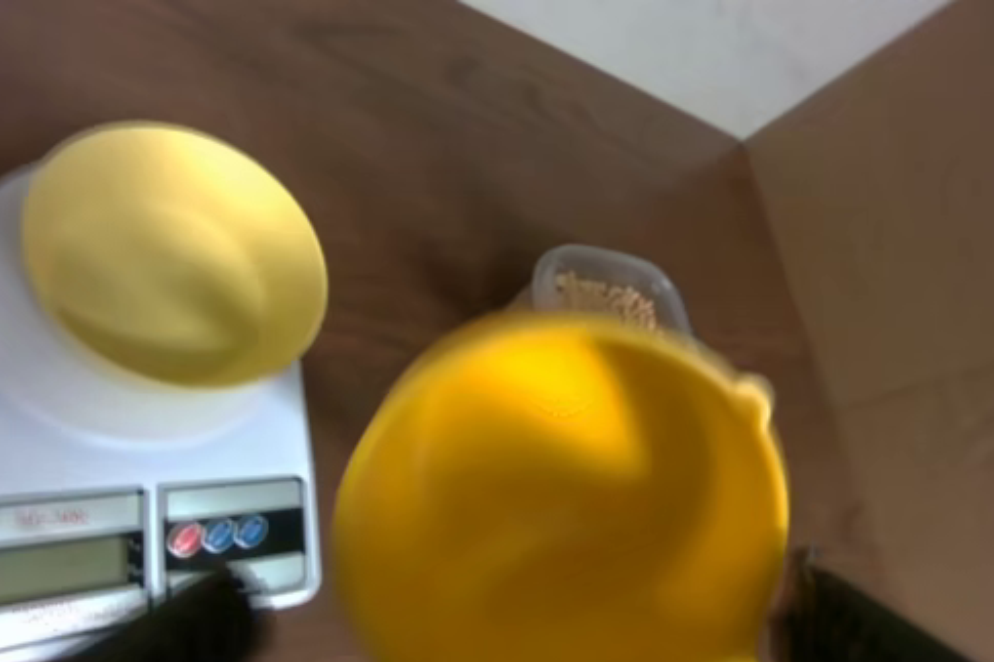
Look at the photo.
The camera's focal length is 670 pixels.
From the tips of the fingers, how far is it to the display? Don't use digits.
two hundred fifty-six millimetres
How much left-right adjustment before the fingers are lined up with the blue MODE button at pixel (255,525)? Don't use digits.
left one hundred thirty millimetres
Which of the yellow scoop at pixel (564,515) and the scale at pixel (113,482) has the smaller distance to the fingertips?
the yellow scoop
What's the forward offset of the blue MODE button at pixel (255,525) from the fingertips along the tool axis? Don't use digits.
one hundred eighty-three millimetres
